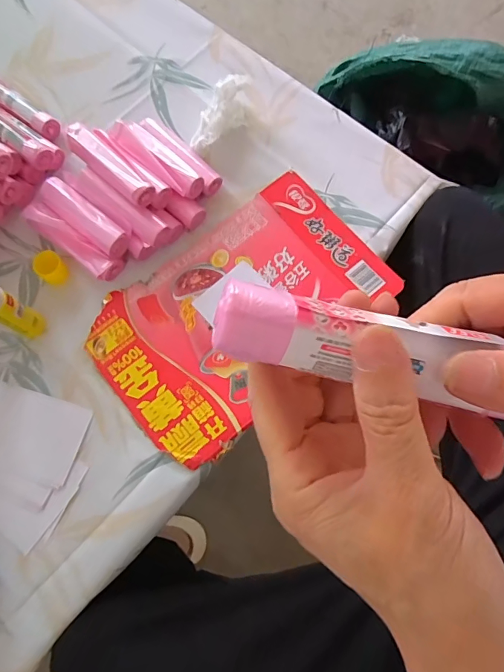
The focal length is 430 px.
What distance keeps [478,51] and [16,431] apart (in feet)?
2.290

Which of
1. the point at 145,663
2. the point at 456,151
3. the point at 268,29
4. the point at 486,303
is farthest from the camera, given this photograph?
the point at 268,29

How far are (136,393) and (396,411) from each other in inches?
14.33

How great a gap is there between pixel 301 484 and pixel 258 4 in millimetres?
1292

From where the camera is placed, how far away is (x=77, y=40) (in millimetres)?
566

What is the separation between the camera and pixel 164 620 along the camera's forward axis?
1.252 ft

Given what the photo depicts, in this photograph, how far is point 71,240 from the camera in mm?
473

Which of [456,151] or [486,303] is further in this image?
[456,151]

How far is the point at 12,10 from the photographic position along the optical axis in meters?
0.580

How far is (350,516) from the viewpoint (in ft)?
0.479

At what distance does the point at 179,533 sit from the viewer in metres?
0.768

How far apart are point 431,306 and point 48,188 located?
1.500ft

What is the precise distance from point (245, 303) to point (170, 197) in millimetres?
388

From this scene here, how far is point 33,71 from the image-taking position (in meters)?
0.555

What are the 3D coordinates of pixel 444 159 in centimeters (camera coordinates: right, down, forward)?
(33.2, -30.5, 74.9)

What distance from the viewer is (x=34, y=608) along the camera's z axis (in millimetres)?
403

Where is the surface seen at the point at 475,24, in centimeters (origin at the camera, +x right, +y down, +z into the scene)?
(56.1, -78.1, 108.8)

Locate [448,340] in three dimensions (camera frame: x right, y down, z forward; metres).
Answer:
(0.068, 0.002, 0.150)

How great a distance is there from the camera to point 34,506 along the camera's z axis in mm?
425

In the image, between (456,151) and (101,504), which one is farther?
(456,151)

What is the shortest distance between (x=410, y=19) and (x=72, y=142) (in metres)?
1.024

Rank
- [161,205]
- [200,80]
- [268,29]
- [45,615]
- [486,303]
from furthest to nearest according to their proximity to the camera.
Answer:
[268,29], [200,80], [161,205], [45,615], [486,303]

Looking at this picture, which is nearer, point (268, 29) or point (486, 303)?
point (486, 303)
